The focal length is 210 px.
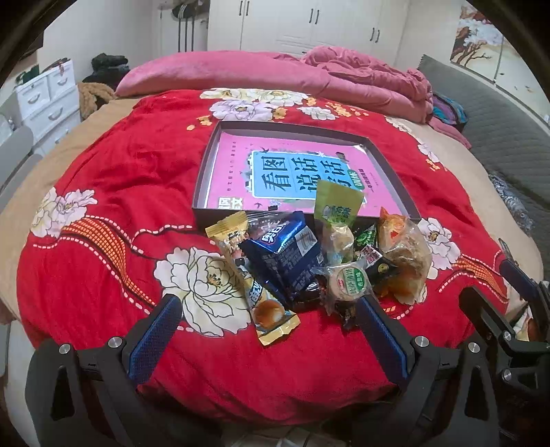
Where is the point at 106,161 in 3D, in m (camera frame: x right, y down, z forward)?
(-0.297, -0.136, 0.282)

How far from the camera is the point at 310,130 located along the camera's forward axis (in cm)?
36.6

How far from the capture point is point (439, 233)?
0.256m

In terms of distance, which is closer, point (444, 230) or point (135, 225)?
point (135, 225)

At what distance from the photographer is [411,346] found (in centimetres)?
6.1

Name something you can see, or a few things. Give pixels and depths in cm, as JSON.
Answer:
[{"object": "blue packet", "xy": [285, 254], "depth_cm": 16.7}, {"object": "shallow dark box", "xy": [206, 161], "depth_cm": 27.0}, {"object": "long yellow packet", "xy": [251, 281], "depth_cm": 17.3}, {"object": "red flowered bedspread", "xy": [113, 192], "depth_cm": 25.7}, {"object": "round green-labelled cake", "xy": [349, 280], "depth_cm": 17.2}, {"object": "green-topped packet", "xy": [339, 209], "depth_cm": 20.3}]

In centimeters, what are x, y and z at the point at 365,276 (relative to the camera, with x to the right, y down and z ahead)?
(8.4, 3.6, 17.2)

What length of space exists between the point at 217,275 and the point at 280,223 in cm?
7.6

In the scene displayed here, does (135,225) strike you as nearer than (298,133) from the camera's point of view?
Yes

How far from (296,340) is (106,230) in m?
0.247

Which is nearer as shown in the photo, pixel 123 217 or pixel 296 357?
pixel 296 357

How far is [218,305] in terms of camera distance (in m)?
0.178

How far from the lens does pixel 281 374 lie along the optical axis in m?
0.154

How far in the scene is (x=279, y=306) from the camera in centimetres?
17.3

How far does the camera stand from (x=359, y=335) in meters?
0.174

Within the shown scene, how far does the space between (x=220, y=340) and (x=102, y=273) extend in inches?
5.88

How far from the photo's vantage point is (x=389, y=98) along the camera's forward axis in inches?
25.78

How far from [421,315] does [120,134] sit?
607mm
